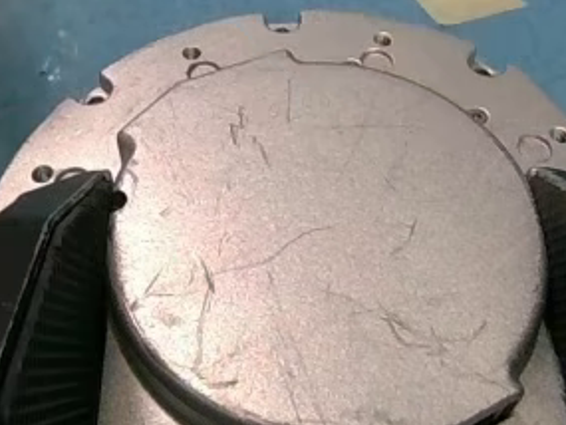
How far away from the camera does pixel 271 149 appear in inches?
3.94

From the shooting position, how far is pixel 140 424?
0.086 m

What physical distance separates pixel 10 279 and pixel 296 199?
36mm

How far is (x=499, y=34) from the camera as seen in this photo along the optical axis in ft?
0.628

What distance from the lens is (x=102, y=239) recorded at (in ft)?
0.306

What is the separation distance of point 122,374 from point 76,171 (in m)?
0.029

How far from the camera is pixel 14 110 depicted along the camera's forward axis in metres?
0.168

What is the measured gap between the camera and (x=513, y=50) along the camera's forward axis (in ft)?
0.619

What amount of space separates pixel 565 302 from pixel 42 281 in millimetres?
58

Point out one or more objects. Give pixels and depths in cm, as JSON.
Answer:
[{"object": "lid", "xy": [314, 237], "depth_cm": 9.3}]

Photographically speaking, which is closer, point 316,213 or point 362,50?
point 316,213

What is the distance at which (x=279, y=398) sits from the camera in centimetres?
8.2

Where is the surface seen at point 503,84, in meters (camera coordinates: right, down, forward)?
(0.032, -0.019, 0.116)

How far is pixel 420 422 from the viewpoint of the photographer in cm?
8.1

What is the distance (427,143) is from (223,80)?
2.8 cm

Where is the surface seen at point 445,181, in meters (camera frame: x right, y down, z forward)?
(0.020, -0.004, 0.098)

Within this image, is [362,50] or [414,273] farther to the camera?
[362,50]
